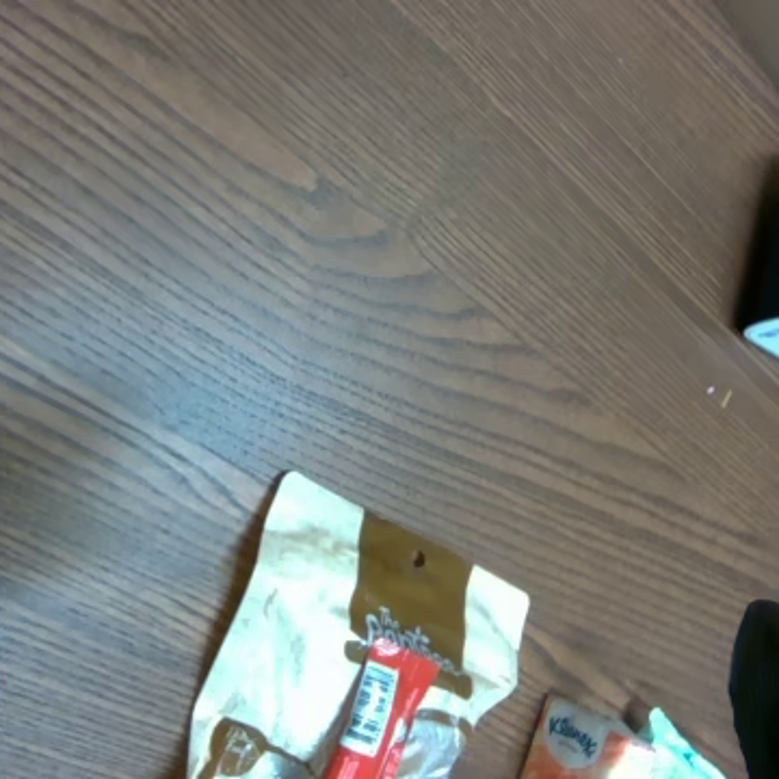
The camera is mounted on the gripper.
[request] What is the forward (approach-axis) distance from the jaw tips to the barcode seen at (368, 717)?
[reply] 12 cm.
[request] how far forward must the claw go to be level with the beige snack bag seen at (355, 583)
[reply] 15 cm.
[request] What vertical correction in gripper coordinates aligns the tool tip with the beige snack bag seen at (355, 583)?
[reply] 12 cm down.
